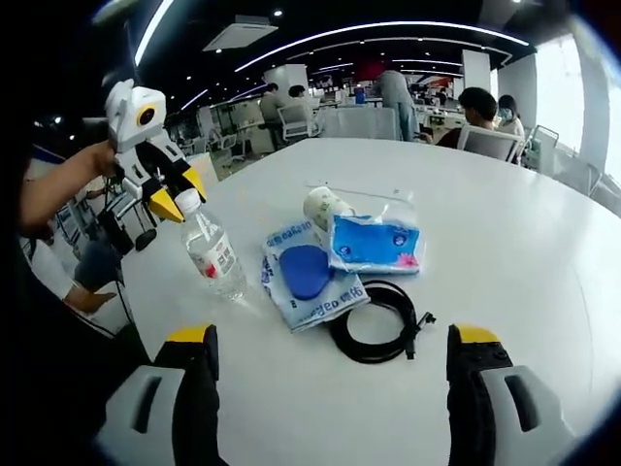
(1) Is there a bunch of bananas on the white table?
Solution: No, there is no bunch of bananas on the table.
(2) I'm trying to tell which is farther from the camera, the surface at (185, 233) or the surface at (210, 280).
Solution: surface at (210, 280)
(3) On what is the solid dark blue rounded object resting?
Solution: On a blue-and-white packet
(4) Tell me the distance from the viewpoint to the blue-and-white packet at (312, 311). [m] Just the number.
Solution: 0.260
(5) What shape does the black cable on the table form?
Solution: The black cable forms a round coil.
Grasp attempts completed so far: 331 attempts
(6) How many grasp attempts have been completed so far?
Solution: A total of 331 grasp attempts have been completed so far.
